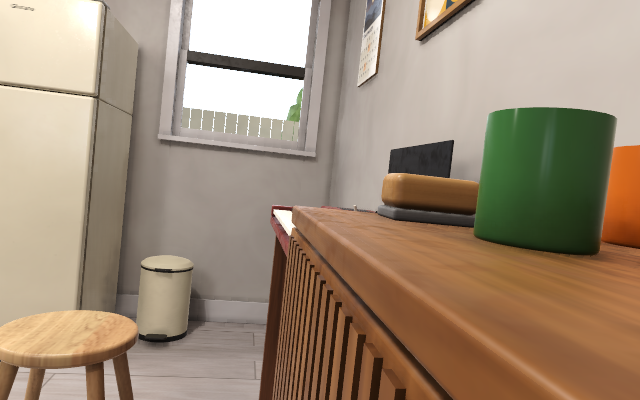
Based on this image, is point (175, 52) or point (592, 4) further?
point (175, 52)

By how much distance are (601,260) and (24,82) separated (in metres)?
1.999

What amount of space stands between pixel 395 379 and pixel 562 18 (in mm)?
792

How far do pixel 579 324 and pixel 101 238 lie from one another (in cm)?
218.8

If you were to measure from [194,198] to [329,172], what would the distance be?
764 mm

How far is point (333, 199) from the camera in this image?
2437mm

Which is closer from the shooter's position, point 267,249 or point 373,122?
point 373,122

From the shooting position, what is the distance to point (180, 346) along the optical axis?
2100mm

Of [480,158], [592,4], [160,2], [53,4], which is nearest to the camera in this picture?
[592,4]

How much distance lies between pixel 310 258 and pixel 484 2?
923mm

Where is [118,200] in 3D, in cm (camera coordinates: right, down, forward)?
(-100.8, 0.2, 223.0)

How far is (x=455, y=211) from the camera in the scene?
0.380 meters

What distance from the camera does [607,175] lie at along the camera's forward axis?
255 mm

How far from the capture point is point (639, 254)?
0.977 ft

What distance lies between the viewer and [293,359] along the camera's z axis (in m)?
0.304

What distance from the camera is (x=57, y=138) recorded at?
1730 mm

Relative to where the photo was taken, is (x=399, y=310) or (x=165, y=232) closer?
(x=399, y=310)

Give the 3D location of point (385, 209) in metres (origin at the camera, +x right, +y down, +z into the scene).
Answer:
(0.057, 0.008, 0.388)

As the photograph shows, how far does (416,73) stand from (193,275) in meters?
1.685

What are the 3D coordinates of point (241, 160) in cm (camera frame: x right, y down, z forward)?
(-43.4, -21.9, 246.8)

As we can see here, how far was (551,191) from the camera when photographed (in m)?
0.246

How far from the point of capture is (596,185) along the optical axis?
24.8cm

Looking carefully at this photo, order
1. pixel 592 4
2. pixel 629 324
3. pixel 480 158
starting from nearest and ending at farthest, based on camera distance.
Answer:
1. pixel 629 324
2. pixel 592 4
3. pixel 480 158
